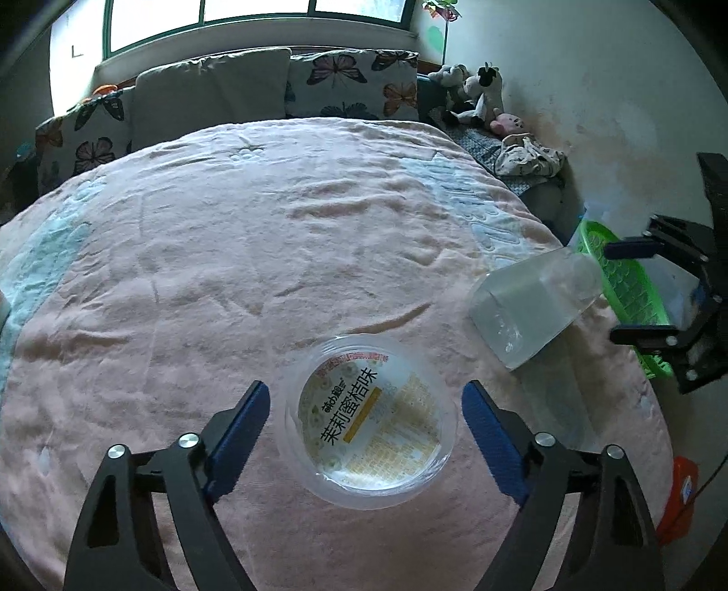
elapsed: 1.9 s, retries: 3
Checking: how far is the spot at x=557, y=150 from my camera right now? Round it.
79 cm
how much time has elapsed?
1.9 s
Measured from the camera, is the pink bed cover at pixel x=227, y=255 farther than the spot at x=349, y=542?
yes
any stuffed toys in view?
yes, near the back right
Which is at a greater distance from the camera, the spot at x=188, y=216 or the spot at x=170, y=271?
the spot at x=188, y=216
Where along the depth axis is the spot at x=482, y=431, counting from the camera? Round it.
9 cm
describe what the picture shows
A gripper's two fingers are either side of a round clear container with a printed label on a pinkish bed, with another gripper at the right by a clear bottle-like container and cushions under a window at the back.
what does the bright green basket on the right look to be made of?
plastic
